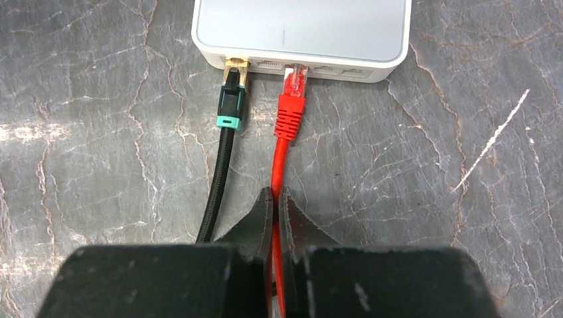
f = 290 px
depth of the surface at 333,27
(Unit: millimeters)
It's roughly 134 millimeters from the lens.
Could you estimate how far the surface at 244,137 is from the camera? (Unit: millimeters)
157 millimeters or so.
What is the distance between the surface at 244,103 and the surface at 244,137, measured point to point? (Unit: millimeters)
About 19 millimeters, straight-line.
Let me know whether the surface at 260,63 is farther from the camera than 300 millimeters.
no
So how far away from us is the surface at 344,58 in this picture? (Unit: millimeters)
I'd estimate 133 millimeters.
